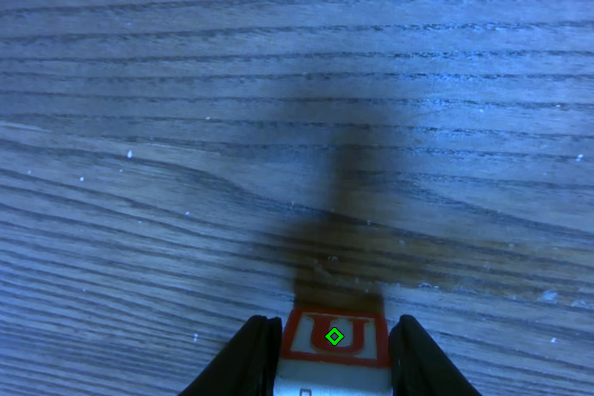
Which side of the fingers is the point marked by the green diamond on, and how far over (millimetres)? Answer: 4 right
